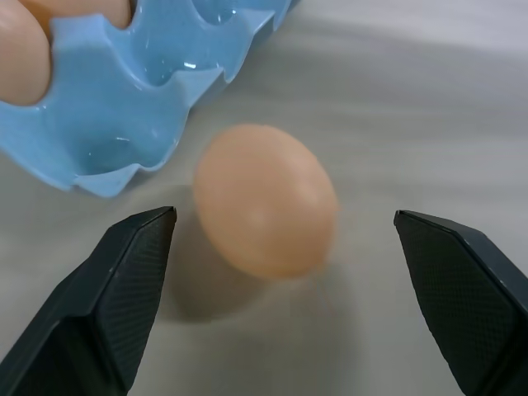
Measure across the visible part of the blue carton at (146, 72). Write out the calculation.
Real span ≈ 4.6 cm
Edges: (80, 16), (190, 109)
Apparent span = √((190 - 80)² + (109 - 16)²) = 144 px
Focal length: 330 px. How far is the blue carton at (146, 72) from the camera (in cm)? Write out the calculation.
Distance = focal length × real span / apparent span = 330 × 4.6 / 144 = 10.5 cm
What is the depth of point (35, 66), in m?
0.098
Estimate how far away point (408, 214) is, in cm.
9.5
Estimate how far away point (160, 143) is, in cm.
11.2
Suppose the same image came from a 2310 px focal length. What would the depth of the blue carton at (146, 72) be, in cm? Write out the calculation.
Distance = focal length × real span / apparent span = 2310 × 4.6 / 144 = 73.8 cm
